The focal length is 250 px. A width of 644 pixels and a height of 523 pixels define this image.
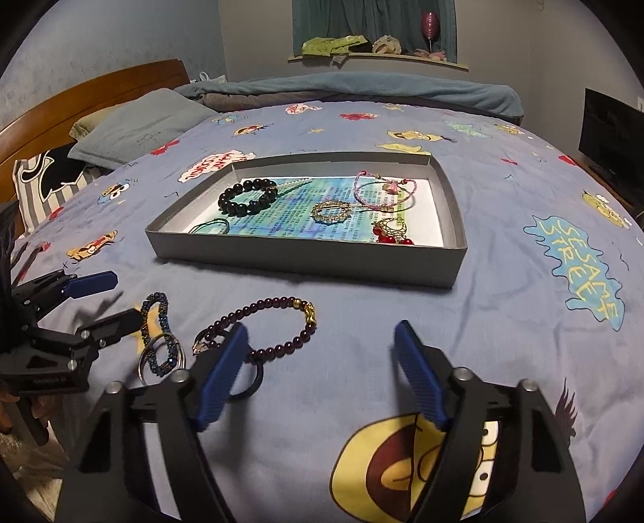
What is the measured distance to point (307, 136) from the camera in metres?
0.522

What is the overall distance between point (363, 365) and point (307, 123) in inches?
27.29

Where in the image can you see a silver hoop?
(151,356)

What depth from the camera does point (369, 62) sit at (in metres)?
1.594

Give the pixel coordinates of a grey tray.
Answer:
(306,258)

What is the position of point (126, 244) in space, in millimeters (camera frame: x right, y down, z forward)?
(-268, -27, 270)

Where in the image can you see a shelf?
[407, 57]

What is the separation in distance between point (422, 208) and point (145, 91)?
1700mm

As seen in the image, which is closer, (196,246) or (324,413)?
(324,413)

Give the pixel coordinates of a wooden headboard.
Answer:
(81,101)

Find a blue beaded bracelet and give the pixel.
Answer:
(155, 310)

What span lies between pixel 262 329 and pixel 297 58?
2411mm

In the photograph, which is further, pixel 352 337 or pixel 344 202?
pixel 344 202

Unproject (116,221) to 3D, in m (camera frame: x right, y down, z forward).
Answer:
(-0.369, -0.078, 0.335)

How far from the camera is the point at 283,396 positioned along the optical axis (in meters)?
0.119

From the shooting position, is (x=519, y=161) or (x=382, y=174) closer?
(x=382, y=174)

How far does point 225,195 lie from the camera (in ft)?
0.990

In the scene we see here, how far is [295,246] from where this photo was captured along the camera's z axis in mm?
166

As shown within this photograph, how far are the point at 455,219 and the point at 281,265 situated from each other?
5.43 inches

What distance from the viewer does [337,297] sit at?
0.531 ft

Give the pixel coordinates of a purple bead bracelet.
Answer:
(262, 304)

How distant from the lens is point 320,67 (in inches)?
66.97

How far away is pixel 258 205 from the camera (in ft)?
0.885
